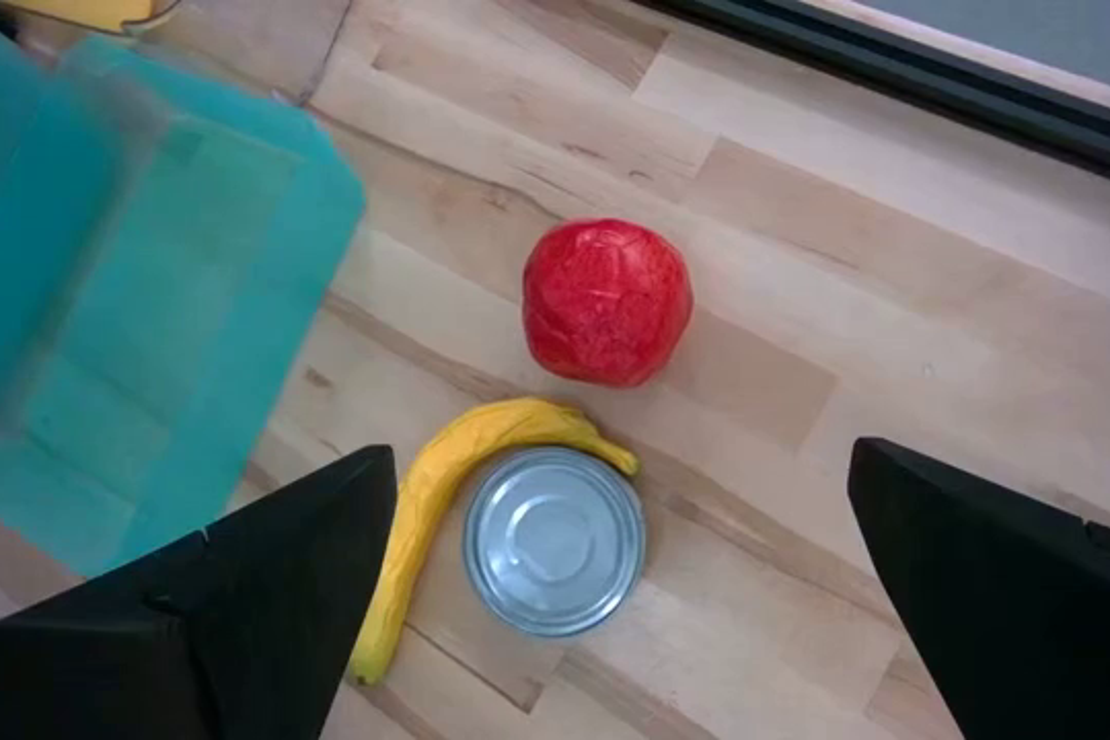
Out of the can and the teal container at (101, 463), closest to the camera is the can.
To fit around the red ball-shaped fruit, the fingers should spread 7.2 cm.
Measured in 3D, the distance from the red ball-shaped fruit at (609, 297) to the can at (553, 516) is 10.8 cm.
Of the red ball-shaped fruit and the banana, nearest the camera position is the red ball-shaped fruit.
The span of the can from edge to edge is 8.5 cm.
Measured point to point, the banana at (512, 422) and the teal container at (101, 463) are 28.0 cm apart.
